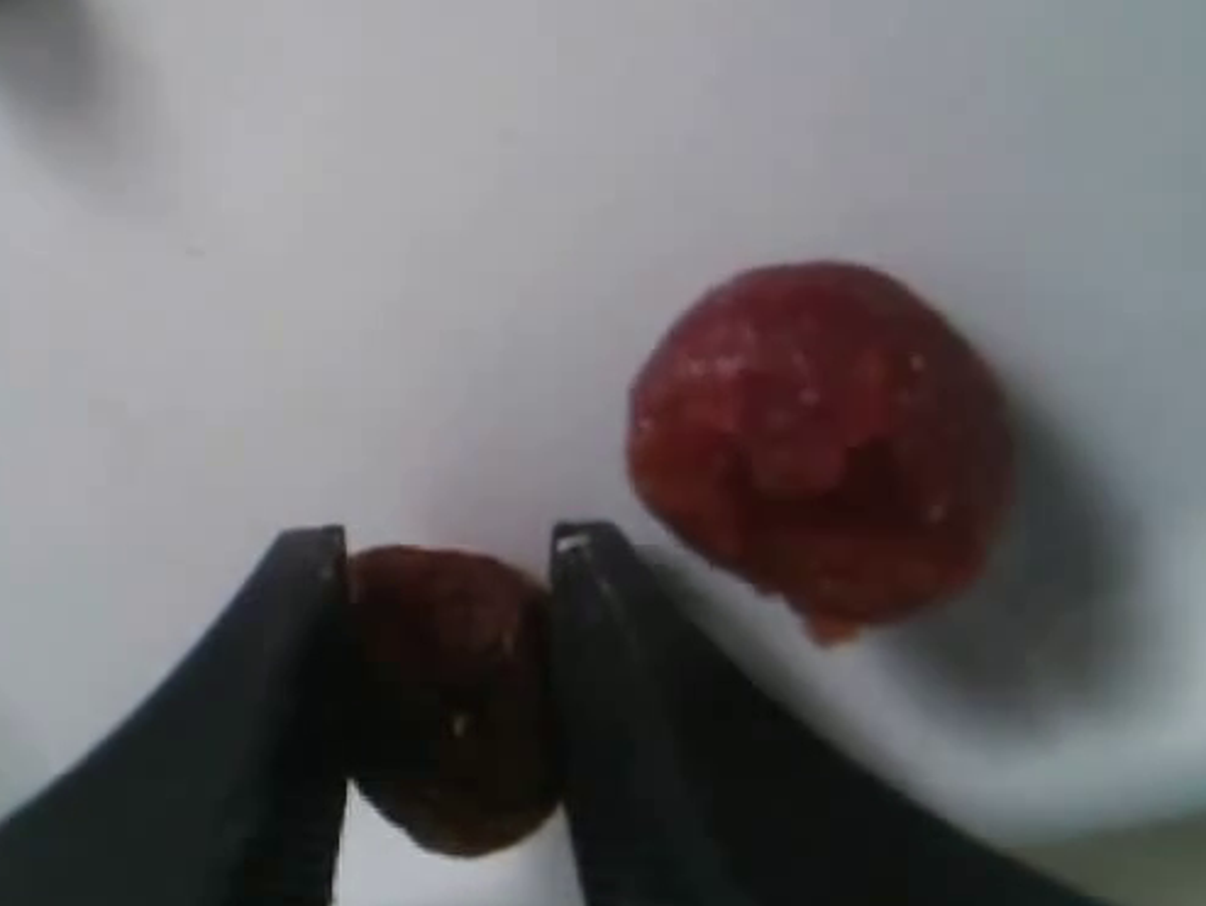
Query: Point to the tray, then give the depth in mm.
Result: (465,57), 111 mm
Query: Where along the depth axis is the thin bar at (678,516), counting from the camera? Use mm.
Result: I can't tell, because I don't see any thin bar.
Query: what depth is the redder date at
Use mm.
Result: About 85 mm.
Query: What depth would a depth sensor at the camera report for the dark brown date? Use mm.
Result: Roughly 106 mm.
